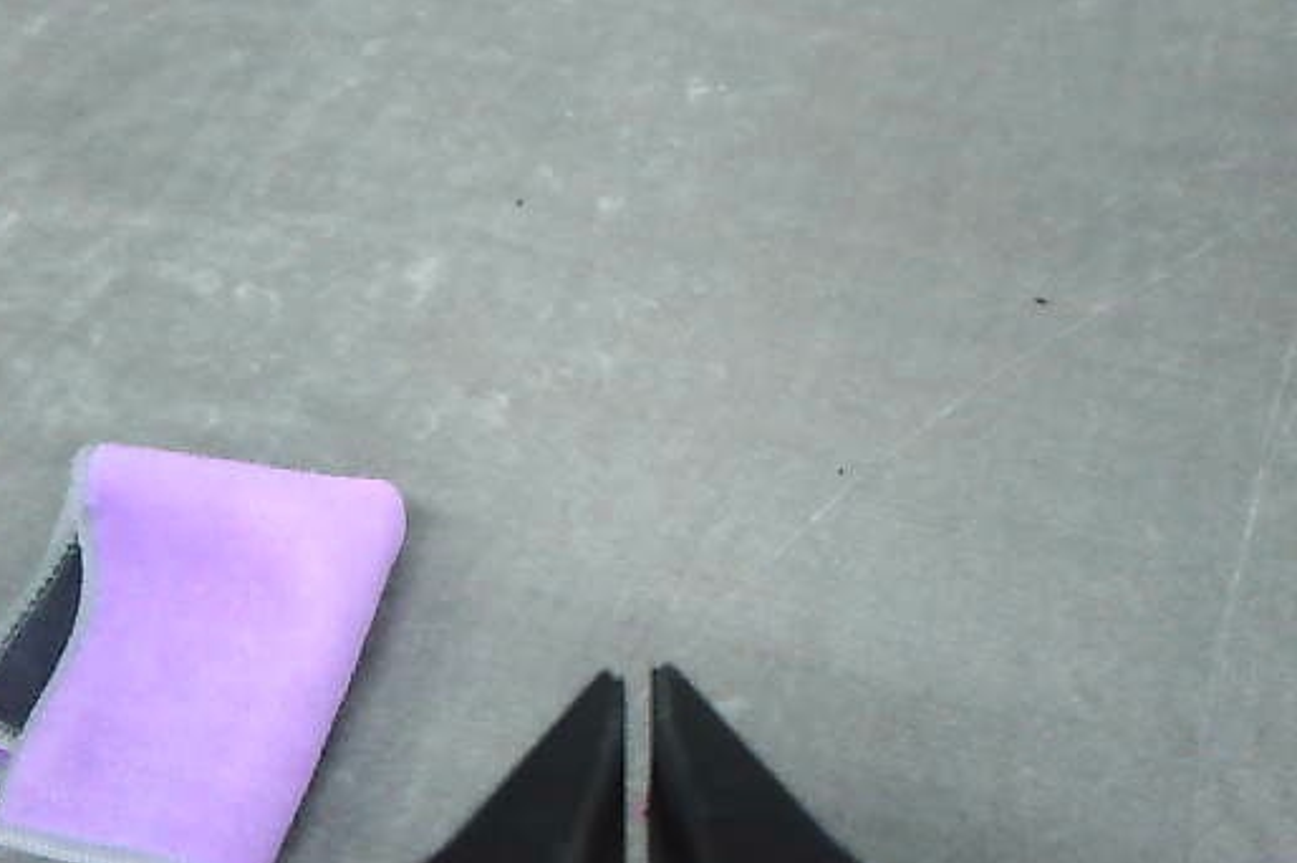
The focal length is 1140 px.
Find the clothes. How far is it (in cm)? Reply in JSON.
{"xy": [195, 669], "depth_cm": 35.7}
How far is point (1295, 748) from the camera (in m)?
0.348
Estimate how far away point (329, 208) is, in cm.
50.6
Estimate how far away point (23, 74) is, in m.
0.568
